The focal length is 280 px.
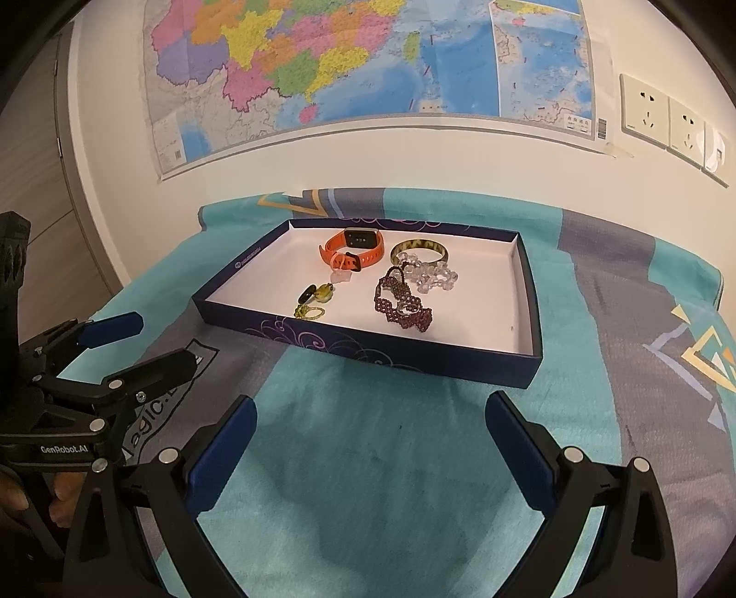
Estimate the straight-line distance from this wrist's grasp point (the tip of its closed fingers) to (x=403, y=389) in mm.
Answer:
53

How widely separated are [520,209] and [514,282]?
0.139m

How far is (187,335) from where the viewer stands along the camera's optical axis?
0.244 meters

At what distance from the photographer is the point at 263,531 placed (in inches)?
4.40

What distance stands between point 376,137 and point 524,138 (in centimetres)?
20.3

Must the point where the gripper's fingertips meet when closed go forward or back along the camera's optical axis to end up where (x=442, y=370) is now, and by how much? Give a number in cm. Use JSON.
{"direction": "forward", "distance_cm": 4.6}

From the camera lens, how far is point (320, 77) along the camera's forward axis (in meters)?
0.297

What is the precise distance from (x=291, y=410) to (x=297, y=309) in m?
0.102

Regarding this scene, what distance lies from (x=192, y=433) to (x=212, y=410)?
2.5 cm

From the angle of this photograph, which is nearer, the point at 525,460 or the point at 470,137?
the point at 525,460

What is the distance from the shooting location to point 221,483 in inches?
2.74

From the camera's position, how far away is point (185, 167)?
0.487 m

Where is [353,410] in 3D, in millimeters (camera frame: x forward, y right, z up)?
(170, -10, -58)

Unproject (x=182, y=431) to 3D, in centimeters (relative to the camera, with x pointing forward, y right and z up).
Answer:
(16.0, -13.6, -8.3)

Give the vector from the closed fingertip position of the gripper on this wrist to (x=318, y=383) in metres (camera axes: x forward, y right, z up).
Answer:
(0.060, -0.036, -0.009)

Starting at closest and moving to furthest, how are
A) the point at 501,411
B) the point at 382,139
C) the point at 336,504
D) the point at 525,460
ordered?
the point at 525,460, the point at 501,411, the point at 336,504, the point at 382,139

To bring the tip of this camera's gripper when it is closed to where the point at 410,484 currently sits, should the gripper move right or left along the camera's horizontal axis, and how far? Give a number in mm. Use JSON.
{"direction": "right", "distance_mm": 21}

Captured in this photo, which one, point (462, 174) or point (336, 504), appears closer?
point (336, 504)

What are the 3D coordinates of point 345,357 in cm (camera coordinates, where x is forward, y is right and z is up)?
(20.3, -1.8, -2.9)

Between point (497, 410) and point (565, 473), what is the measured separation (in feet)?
0.142

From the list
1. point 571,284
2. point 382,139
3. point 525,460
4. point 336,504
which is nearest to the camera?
point 525,460

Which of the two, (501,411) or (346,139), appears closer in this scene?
(501,411)

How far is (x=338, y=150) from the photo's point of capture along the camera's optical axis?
37.2cm

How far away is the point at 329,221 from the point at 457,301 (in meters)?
0.199

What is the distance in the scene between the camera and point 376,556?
100 millimetres

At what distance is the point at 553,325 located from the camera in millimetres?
201

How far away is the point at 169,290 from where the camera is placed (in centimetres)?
32.3
